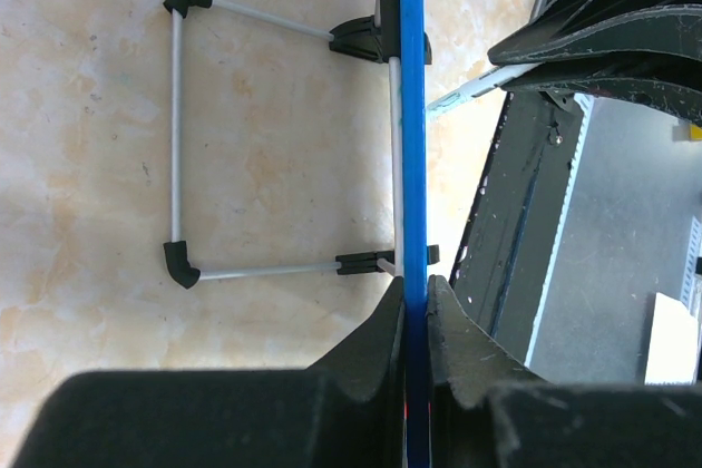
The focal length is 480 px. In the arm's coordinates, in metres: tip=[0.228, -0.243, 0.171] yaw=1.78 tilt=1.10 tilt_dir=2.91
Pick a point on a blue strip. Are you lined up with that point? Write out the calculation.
Blue strip: pixel (416, 292)
Spot straight below the gripper: (234, 273)
Offset right in the image ≈ -0.020 m (measured parallel to the ground, though from here the point appears right of the landing spot)
Offset up in the image ≈ 0.001 m
Image right, in the arm's axes = (cos(yaw), sin(yaw)) = (cos(1.78), sin(1.78)) = (-0.208, 0.978)
Image up, in the arm's axes = (-sin(yaw), cos(yaw)) = (-0.978, -0.208)
Move = offset right × image right + offset up × image up = -0.020 × (-0.208, 0.978) + 0.001 × (-0.978, -0.208) = (0.003, -0.020) m
Target = tip + move = (0.228, -0.243) + (0.003, -0.020) = (0.231, -0.263) m
Distance to move = √(0.003² + (-0.020)²) = 0.02022 m
Lined up (within 0.02 m)? 0.02022 ≥ 0.02, so no
